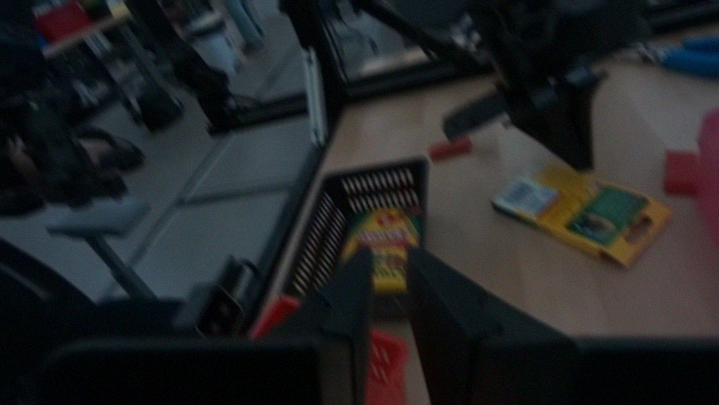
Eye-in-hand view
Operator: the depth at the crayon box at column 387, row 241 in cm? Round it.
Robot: 34
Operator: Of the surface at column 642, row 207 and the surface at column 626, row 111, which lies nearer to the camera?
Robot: surface at column 642, row 207
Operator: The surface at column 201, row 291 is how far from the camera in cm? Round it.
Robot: 31
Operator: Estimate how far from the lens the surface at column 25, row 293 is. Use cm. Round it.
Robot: 64
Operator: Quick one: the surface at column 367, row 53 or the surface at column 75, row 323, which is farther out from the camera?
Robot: surface at column 367, row 53
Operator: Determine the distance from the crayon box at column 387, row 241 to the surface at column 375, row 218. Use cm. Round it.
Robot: 4
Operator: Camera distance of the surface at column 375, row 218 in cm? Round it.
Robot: 37
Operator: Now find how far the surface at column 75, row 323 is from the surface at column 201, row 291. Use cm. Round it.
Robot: 52
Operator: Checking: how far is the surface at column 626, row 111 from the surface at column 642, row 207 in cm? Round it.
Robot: 16
